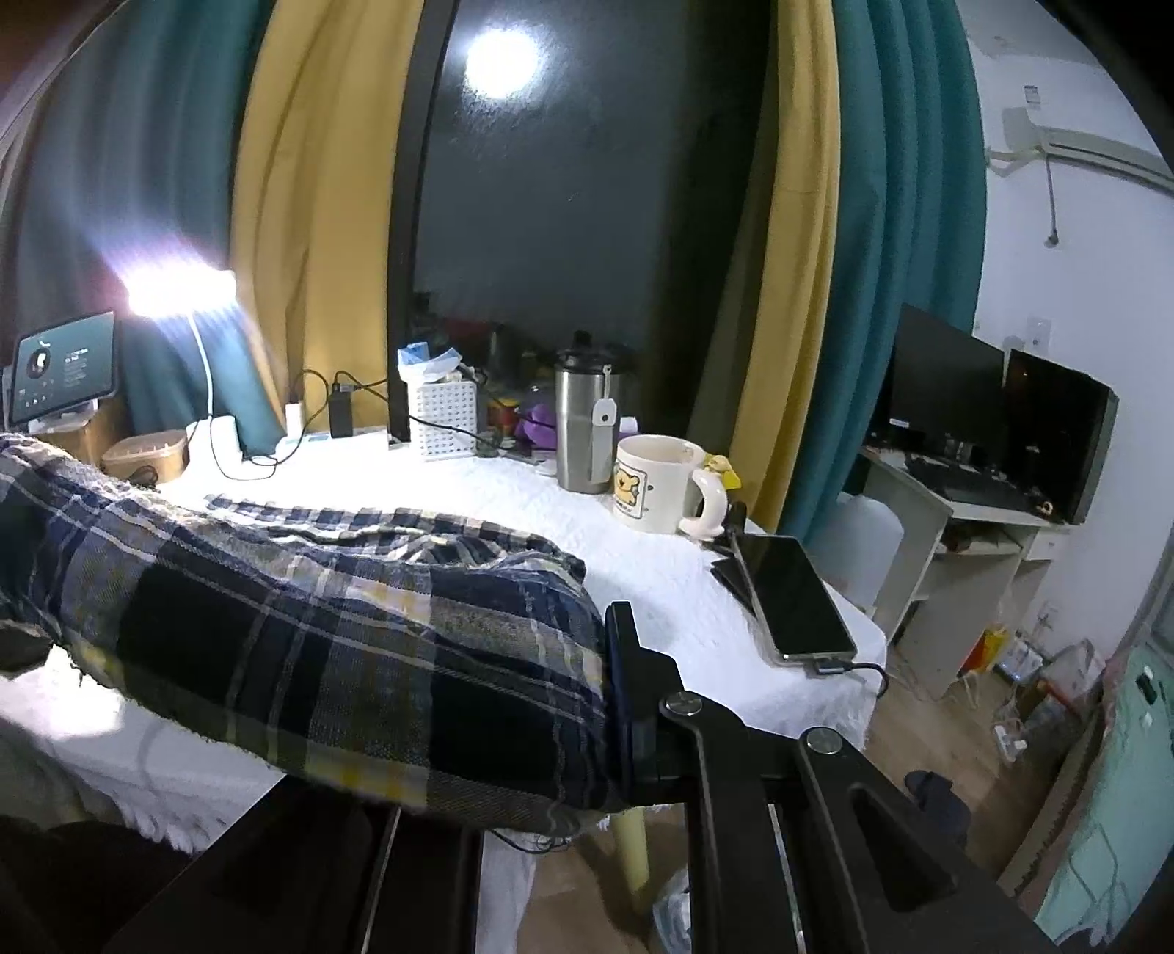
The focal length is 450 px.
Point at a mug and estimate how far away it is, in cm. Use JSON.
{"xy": [662, 481], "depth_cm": 45.4}
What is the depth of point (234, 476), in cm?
53.1
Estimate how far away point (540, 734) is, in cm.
6.5
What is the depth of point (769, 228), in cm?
61.3
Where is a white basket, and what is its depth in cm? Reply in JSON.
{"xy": [450, 402], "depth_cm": 60.9}
